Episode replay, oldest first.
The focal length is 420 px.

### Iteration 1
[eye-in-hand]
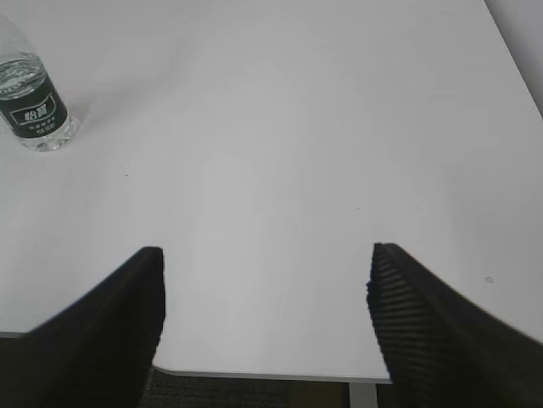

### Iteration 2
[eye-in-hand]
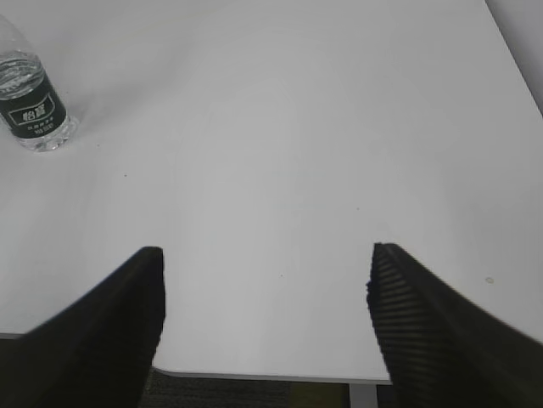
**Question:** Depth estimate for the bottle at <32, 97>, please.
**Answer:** approximately 14.9 inches

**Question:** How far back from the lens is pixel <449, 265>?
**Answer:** approximately 15.3 inches

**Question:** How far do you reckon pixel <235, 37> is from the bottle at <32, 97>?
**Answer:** approximately 11.4 inches

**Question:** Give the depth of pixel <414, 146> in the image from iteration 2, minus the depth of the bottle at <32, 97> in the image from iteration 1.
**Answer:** 3.9 inches

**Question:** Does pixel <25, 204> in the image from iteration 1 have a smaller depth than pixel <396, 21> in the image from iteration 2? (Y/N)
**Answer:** Y

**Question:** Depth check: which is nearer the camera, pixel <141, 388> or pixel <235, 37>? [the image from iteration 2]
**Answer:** pixel <141, 388>

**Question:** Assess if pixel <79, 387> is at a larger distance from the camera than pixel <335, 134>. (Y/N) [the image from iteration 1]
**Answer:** N

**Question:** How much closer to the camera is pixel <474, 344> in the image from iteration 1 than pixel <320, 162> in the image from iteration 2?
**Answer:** 15.2 inches

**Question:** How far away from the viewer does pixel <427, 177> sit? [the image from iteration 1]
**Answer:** approximately 17.8 inches

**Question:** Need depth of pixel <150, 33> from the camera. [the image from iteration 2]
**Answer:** approximately 22.6 inches

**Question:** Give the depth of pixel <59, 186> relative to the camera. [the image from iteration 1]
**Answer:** approximately 16.5 inches

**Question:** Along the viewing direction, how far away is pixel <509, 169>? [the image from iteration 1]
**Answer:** approximately 18.3 inches

